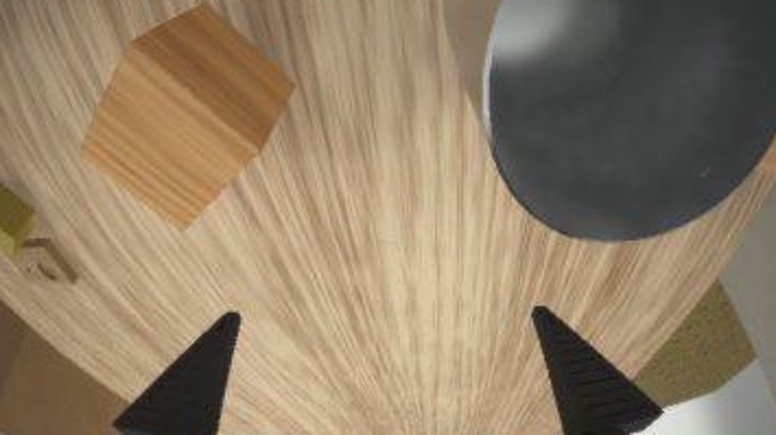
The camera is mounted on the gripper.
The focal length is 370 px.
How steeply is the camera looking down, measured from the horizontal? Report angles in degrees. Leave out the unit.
48
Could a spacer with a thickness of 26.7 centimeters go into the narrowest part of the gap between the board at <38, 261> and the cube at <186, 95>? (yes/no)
no
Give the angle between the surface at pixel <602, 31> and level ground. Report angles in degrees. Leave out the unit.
0
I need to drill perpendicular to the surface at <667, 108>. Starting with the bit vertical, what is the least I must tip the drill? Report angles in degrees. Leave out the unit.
88
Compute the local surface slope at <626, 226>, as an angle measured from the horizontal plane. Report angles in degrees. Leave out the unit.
90
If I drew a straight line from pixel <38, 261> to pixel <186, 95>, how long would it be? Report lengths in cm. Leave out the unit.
25.4
